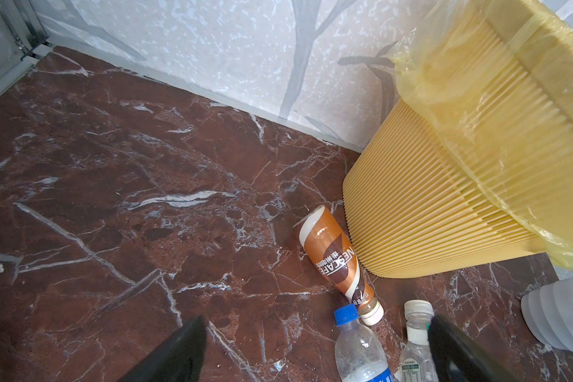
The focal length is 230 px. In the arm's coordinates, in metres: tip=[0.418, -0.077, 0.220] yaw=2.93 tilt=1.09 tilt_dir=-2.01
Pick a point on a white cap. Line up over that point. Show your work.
White cap: pixel (416, 305)
Going straight down, the gripper lands at: (241, 349)
Offset right in the picture ~ 0.241 m
Offset up in the picture ~ 0.051 m
Picture right, in the arm's axes = (cos(yaw), sin(yaw)) = (cos(2.93), sin(2.93)) = (-0.978, 0.210)
Picture up, in the arm's axes = (-sin(yaw), cos(yaw)) = (-0.210, -0.978)
Move = offset right * picture right + offset up * picture up = 0.241 * (-0.978, 0.210) + 0.051 * (-0.210, -0.978) = (-0.246, 0.001) m
Target = tip + move = (0.418, -0.077) + (-0.246, 0.001) = (0.172, -0.076) m
Distance to move = sqrt((-0.246)**2 + 0.001**2) = 0.246 m
Lined up before the move (within 0.02 m)? 0.246 >= 0.02, so no
